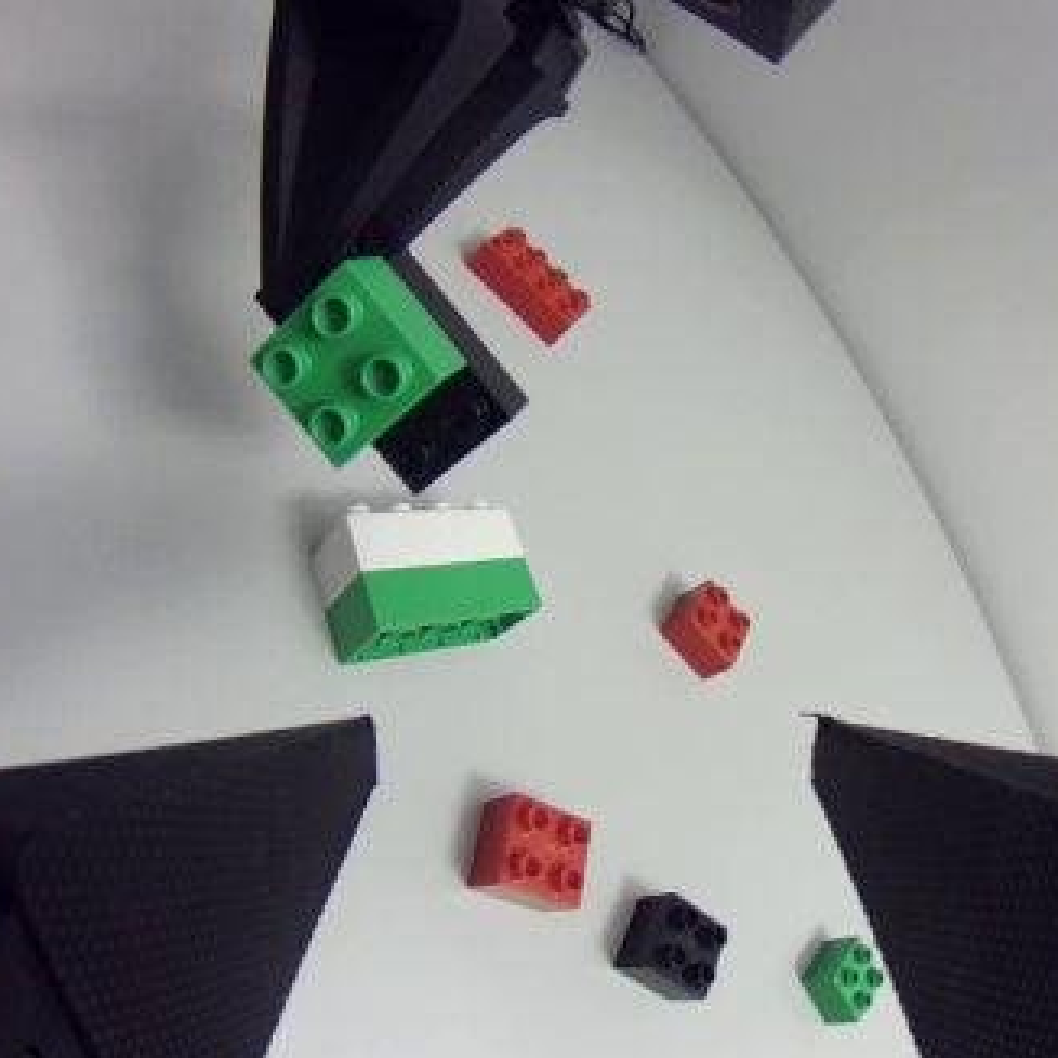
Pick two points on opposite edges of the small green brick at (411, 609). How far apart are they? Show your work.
Actual span ≈ 6.8 cm
Opposite edges: (330, 622), (535, 590)
Span in pixels = sqrt((535 - 330)^2 + (622 - 590)^2) = 207 px
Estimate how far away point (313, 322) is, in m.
0.130
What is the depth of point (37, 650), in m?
0.157
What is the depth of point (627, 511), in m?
0.356
